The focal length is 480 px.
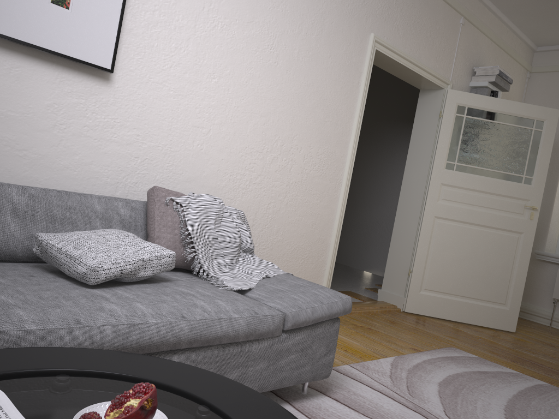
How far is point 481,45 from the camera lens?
16.4 feet

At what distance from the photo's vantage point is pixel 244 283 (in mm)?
2223

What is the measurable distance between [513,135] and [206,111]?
3.10 meters

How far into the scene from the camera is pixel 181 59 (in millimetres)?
2731

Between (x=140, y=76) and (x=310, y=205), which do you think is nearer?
(x=140, y=76)

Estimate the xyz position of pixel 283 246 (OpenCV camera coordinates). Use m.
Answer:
(-0.11, 0.27, 3.49)

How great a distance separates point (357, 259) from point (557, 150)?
10.3 feet

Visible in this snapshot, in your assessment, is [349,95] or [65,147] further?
[349,95]

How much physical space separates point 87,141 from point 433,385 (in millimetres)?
2268

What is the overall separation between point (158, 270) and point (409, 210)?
3.27 m

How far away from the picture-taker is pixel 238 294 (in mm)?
2076

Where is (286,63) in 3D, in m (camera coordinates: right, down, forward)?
(-0.08, -0.99, 3.26)

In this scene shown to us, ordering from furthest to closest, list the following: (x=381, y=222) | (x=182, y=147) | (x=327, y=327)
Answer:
1. (x=381, y=222)
2. (x=182, y=147)
3. (x=327, y=327)

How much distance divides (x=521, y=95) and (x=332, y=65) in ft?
10.9

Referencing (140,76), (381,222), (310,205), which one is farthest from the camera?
(381,222)

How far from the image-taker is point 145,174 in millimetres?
2685

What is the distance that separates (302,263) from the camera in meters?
3.65

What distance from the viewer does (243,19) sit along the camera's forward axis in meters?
2.98

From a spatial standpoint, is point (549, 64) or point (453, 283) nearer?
point (453, 283)

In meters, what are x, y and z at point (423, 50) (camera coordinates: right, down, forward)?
(1.11, -1.42, 4.30)

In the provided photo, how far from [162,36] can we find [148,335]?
176cm

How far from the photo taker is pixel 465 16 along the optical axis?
4.65 meters

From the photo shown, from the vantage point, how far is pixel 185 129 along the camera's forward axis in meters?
2.81
